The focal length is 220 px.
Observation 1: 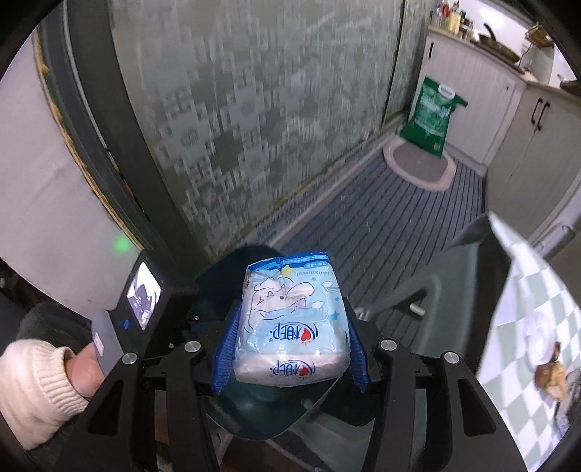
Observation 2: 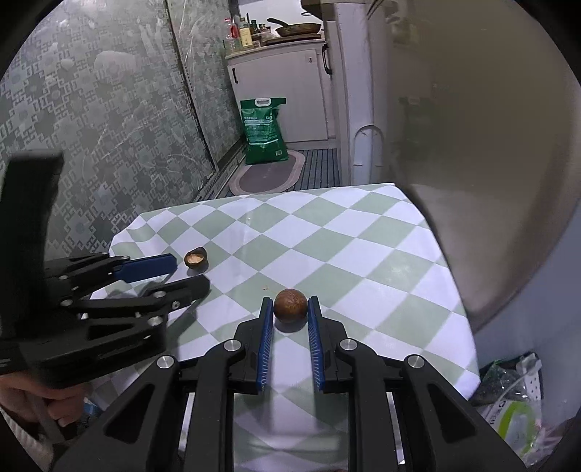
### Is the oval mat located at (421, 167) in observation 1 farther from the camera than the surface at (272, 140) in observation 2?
no

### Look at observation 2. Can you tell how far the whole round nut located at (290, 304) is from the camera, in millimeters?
120

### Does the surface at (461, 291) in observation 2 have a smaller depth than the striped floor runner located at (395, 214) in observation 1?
yes

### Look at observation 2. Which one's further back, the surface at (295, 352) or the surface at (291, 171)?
surface at (291, 171)

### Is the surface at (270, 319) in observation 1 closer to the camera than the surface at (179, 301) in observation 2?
yes

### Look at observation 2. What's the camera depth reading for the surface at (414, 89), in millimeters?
142

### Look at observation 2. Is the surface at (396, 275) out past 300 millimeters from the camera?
no

